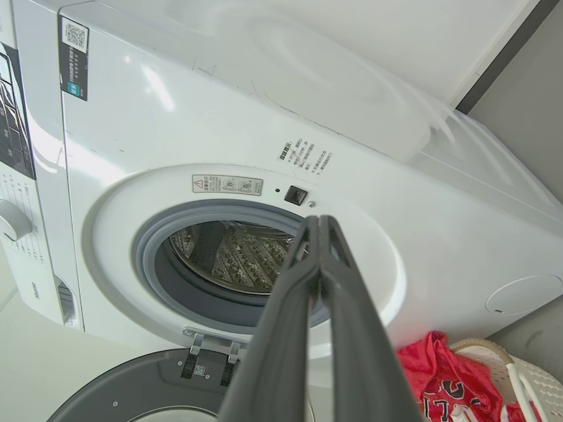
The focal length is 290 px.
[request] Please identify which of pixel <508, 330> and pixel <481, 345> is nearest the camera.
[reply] Pixel <481, 345>.
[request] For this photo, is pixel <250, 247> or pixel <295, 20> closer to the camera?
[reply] Pixel <295, 20>.
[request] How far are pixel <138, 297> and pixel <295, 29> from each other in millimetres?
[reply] 596 millimetres.
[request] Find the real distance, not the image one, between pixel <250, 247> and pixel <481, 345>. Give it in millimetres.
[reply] 648 millimetres.
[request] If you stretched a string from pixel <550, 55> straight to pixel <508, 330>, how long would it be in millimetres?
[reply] 634 millimetres.
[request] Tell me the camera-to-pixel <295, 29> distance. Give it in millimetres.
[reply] 573 millimetres.
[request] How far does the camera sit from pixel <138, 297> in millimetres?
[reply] 538 millimetres.
